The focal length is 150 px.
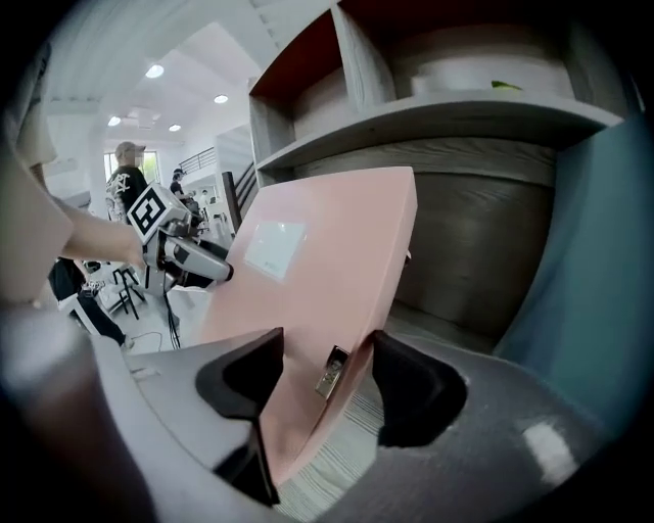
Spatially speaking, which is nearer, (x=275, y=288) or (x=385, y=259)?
(x=385, y=259)

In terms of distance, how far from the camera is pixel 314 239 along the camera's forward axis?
13.1 cm

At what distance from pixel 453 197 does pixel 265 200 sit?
0.287 meters

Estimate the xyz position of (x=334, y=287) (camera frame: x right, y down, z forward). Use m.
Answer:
(0.006, 0.023, 0.113)

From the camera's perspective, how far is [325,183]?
0.469 ft

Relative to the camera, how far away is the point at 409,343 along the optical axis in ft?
0.249

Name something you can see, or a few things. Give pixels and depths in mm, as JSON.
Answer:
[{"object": "small metal clasp", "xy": [330, 371], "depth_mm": 95}]

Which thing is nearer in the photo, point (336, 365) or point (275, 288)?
point (336, 365)

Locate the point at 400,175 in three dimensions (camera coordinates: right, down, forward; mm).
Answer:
(64, -70, 118)

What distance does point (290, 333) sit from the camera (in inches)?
4.53

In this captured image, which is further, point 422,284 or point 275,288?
point 422,284

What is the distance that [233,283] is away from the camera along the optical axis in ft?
0.569

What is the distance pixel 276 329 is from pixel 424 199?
288 mm

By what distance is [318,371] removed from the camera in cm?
9.8

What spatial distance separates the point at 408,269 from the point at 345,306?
253 mm

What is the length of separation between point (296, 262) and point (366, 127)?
0.180 meters

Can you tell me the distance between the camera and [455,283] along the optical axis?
23.6cm

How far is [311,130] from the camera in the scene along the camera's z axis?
34.0 cm
